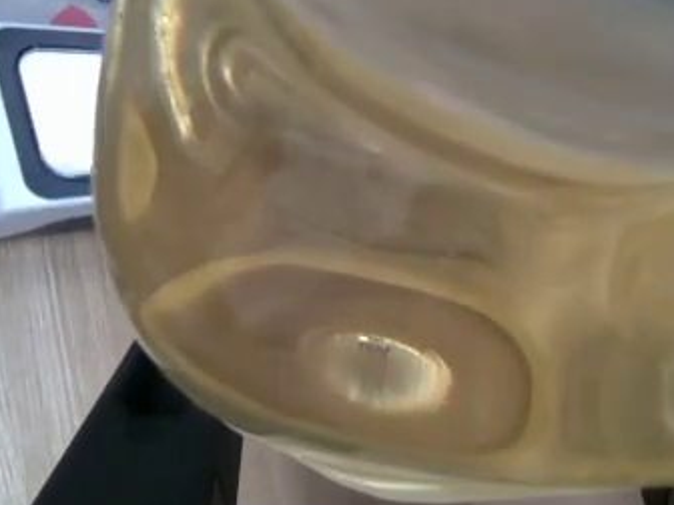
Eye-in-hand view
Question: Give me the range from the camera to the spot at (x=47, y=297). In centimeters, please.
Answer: Along the camera's viewing axis, the spot at (x=47, y=297) is 36.0 cm out.

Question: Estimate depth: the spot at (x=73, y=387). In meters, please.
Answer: The depth of the spot at (x=73, y=387) is 0.360 m.

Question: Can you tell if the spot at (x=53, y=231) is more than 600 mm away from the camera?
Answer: no

